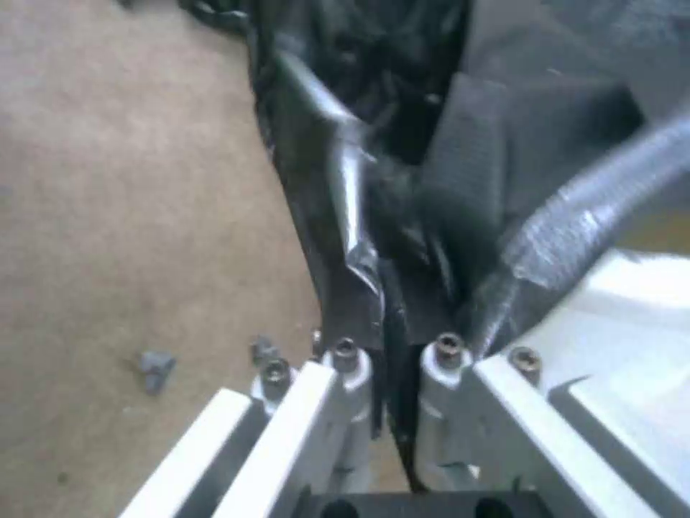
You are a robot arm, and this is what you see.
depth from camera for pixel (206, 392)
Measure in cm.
Around 50.6 centimeters.
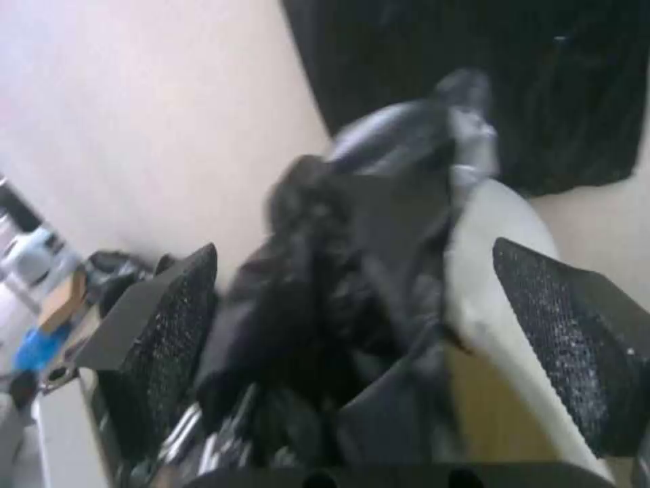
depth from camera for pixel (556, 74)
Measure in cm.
Around 27.5 centimeters.
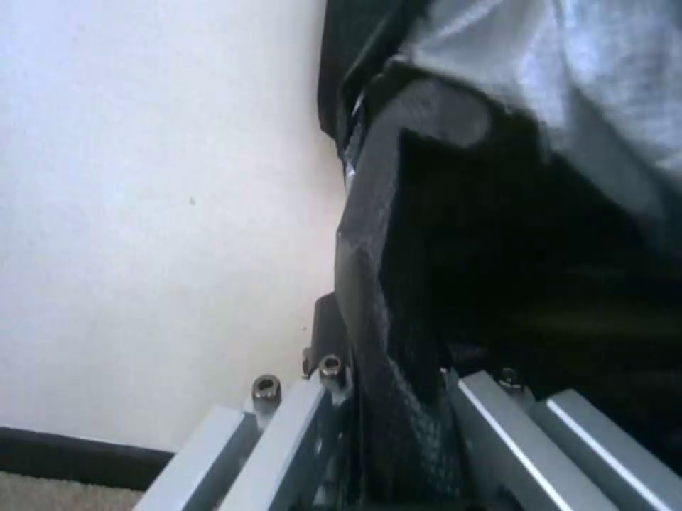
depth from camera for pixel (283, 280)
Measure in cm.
Around 37.3 centimeters.
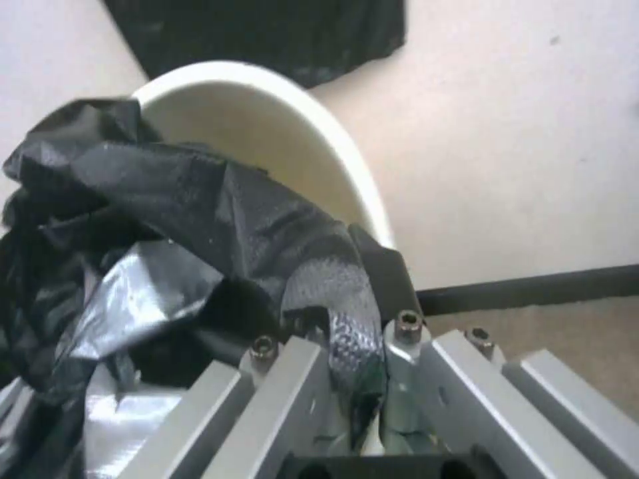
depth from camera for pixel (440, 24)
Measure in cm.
Around 34.2 centimeters.
